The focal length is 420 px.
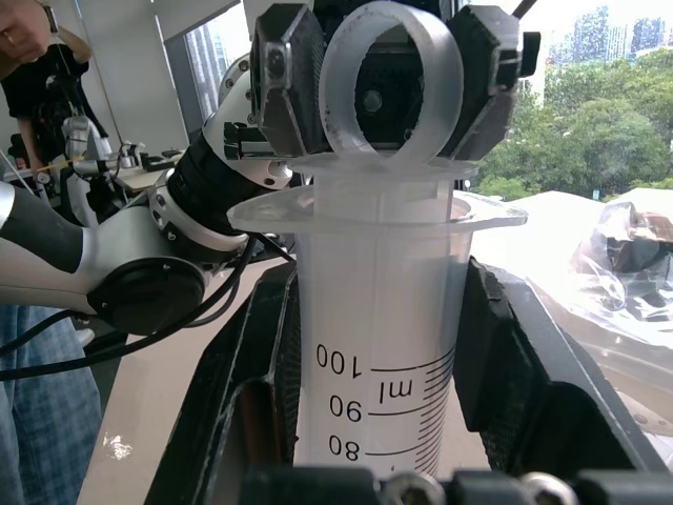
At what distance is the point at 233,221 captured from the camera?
3.09 inches

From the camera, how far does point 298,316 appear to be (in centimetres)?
8.4

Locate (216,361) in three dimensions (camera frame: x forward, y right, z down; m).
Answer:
(0.063, -0.017, 0.017)

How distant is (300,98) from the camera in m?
0.072

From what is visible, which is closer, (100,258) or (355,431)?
(355,431)

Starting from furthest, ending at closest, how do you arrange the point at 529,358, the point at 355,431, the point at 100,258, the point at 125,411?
the point at 125,411 → the point at 100,258 → the point at 355,431 → the point at 529,358

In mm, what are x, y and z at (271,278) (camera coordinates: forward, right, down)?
(84, -12, 5)

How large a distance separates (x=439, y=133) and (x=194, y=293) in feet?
0.701

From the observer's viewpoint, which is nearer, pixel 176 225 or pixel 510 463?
pixel 510 463

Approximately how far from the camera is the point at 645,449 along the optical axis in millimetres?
53

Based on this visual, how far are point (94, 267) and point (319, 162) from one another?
0.210 m

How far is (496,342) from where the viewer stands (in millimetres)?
69

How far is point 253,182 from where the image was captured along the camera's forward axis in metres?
0.237

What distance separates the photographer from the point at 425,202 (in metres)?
0.070

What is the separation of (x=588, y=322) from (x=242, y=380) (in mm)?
356

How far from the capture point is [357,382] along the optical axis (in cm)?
8.0

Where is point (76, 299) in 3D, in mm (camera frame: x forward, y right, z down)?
(237, -146, 27)

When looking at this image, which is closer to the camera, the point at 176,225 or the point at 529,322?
the point at 529,322

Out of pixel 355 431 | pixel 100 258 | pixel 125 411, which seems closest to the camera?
pixel 355 431

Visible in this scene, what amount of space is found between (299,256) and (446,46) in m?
0.045

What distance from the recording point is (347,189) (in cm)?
7.2

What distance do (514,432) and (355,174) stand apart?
48 millimetres

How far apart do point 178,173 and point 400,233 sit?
209 mm
